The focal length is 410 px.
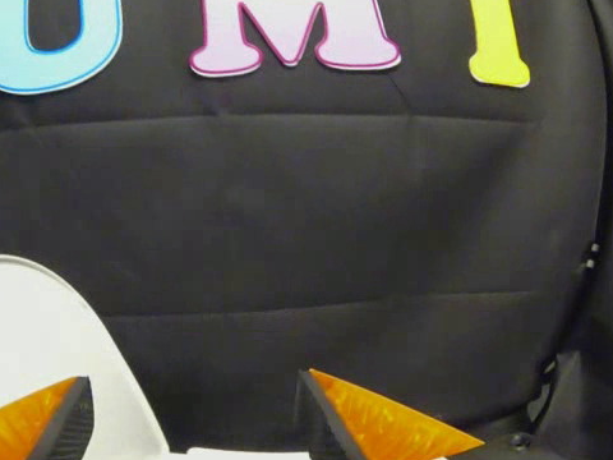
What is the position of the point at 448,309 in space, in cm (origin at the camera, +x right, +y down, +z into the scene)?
(31.7, 19.5, 83.8)

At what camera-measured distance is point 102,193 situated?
0.620 m

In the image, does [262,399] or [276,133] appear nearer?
[276,133]

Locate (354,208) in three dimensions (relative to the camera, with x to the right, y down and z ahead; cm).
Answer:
(8.5, -4.1, 72.2)

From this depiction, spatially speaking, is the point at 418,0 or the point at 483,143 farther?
the point at 483,143

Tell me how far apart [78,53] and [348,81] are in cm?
45.4

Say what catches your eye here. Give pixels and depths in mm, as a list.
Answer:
- black cloth wall (336, 224): 724 mm

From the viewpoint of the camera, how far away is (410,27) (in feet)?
2.128

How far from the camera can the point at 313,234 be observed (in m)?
0.721

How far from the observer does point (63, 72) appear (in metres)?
0.534

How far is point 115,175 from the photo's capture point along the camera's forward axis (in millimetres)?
616

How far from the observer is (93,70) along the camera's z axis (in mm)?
548

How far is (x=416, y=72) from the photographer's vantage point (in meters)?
0.674

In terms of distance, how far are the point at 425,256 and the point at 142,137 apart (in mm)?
576

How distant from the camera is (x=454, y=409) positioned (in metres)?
0.963

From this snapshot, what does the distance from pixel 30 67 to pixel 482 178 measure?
33.91 inches

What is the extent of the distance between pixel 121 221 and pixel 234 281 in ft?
0.757
